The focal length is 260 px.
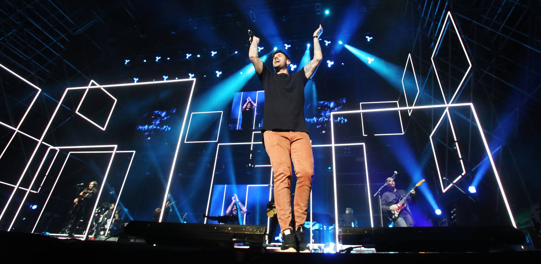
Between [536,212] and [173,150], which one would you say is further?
[173,150]

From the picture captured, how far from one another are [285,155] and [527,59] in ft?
15.6

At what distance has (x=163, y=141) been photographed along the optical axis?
10742mm

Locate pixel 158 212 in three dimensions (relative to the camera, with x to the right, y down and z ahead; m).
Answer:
(-3.67, 2.64, 8.50)

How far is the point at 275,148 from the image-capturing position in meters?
2.23

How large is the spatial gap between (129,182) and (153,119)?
10.0 ft

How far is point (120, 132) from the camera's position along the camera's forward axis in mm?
10519

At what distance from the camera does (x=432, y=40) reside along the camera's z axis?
6.42 meters

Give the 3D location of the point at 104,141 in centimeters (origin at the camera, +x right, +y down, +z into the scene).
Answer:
(-616, 36, 964)

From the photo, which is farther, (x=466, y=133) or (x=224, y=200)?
(x=224, y=200)

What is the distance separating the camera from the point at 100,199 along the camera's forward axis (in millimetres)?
10096

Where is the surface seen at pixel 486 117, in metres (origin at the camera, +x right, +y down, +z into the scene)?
(4.22, -0.27, 5.10)

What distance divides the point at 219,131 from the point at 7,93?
568 centimetres

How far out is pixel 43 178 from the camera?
7790 millimetres

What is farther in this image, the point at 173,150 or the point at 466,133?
the point at 173,150

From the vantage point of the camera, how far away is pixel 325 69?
896 cm

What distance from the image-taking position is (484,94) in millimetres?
5372

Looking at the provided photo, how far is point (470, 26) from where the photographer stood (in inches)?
204

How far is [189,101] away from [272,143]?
3332mm

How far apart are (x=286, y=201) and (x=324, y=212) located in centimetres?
777

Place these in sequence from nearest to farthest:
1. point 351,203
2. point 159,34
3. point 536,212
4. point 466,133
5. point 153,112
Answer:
point 536,212 < point 466,133 < point 159,34 < point 351,203 < point 153,112

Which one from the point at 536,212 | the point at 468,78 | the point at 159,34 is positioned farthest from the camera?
the point at 159,34

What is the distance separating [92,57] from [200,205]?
20.9 feet
